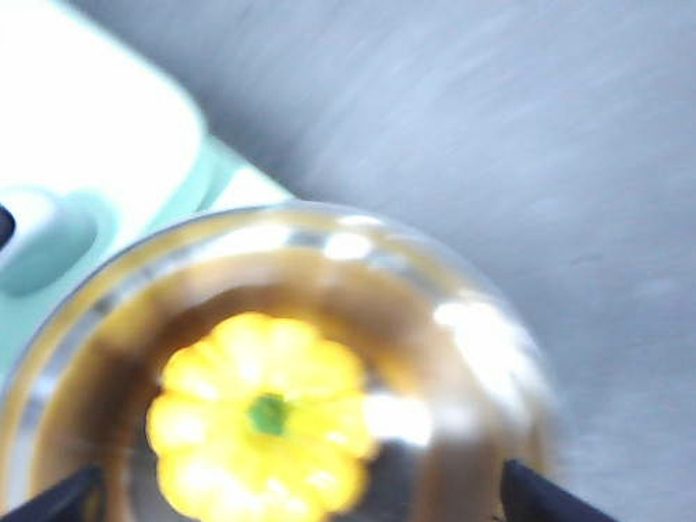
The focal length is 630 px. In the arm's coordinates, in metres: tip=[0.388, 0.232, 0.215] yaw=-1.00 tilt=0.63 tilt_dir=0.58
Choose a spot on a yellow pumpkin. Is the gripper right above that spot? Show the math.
Yellow pumpkin: at (260, 423)
Where the gripper would land: (302, 489)
Gap right in the image ≈ -0.014 m
Gap up in the image ≈ 0.019 m
Image right, in the arm's axes = (cos(yaw), sin(yaw)) = (cos(-1.00), sin(-1.00)) = (0.540, -0.841)
Image up, in the arm's axes = (-sin(yaw), cos(yaw)) = (0.841, 0.540)
Move = gap right × image right + gap up × image up = -0.014 × (0.540, -0.841) + 0.019 × (0.841, 0.540) = (0.008, 0.022) m
New position = tip + move = (0.388, 0.232) + (0.008, 0.022) = (0.396, 0.254) m
Length of the move = √(0.008² + 0.022²) = 0.023 m
Lined up (within 0.02 m)? 0.023 ≥ 0.02, so no
